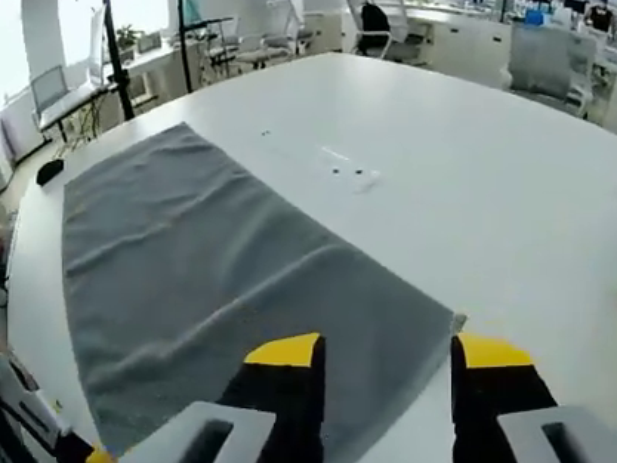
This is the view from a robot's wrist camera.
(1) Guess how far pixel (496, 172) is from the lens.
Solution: ~16 in
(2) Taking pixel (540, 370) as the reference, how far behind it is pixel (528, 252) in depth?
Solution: ~4 in
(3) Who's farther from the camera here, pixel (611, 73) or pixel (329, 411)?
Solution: pixel (611, 73)
